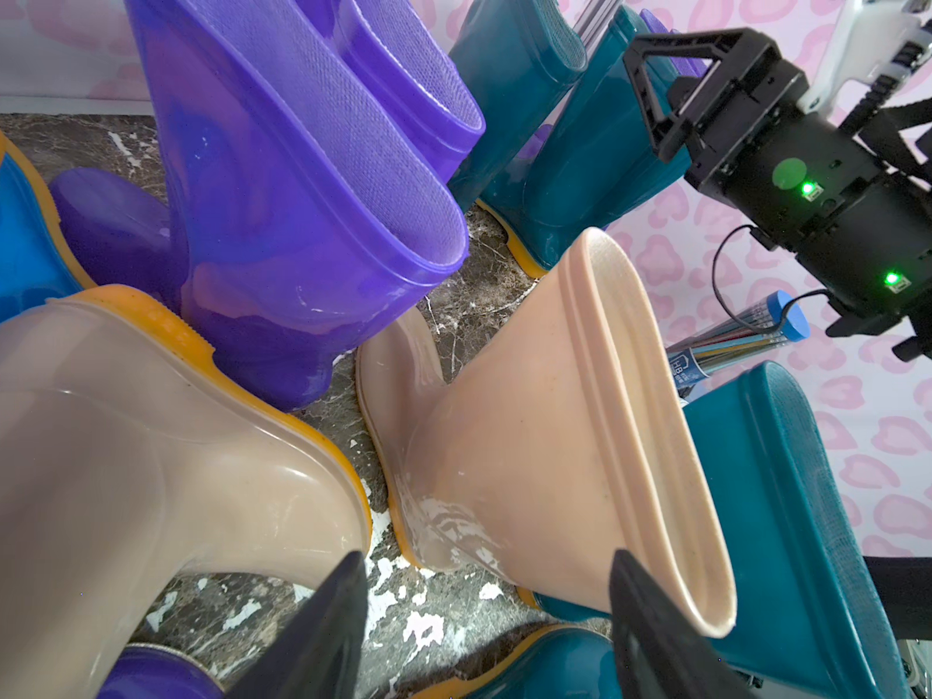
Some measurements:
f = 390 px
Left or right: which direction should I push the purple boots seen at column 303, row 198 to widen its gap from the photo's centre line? left
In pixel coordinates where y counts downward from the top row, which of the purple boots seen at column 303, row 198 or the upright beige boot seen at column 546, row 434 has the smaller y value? the purple boots
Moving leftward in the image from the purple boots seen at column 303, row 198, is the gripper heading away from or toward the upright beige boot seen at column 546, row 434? away from
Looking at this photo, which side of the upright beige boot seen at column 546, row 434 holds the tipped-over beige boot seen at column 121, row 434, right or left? left
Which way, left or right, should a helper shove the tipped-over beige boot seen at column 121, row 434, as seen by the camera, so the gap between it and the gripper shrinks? right
